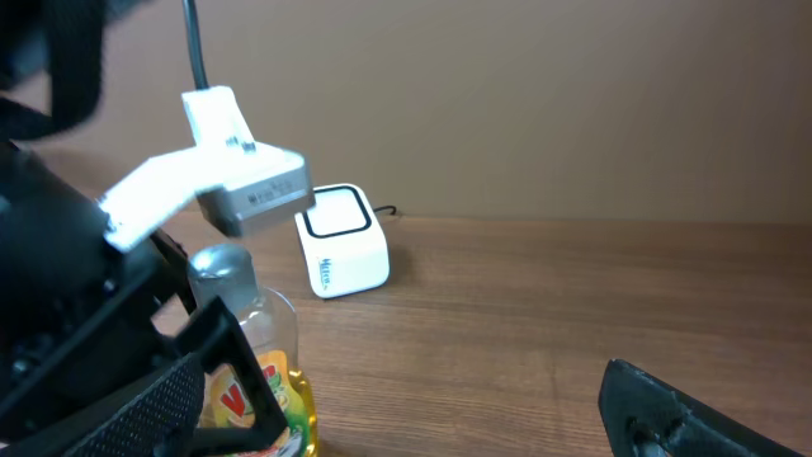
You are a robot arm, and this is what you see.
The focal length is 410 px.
To center on the bottle near (221, 265), the arm must translate left.
